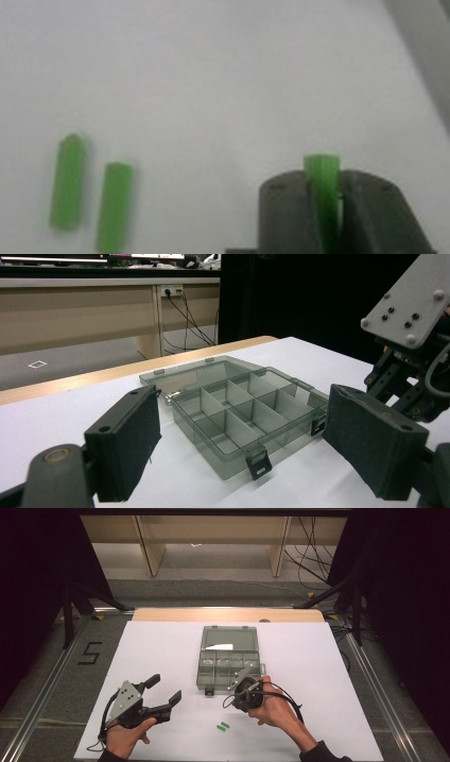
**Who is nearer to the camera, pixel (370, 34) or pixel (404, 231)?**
pixel (404, 231)

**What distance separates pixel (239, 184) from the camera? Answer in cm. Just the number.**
15.5

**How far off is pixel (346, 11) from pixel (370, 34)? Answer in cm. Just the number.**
1.0

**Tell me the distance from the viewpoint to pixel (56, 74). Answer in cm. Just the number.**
16.7

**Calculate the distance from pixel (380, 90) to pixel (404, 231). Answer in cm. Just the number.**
8.7

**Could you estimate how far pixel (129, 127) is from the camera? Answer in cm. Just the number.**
16.1

